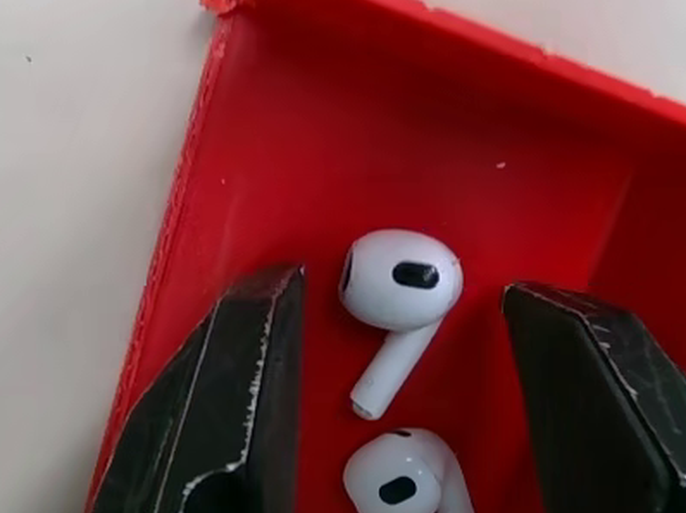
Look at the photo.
sensor-to-point 42,217 distance (cm): 10.0
sensor-to-point 414,279 distance (cm): 9.2
sensor-to-point 49,104 distance (cm): 9.8
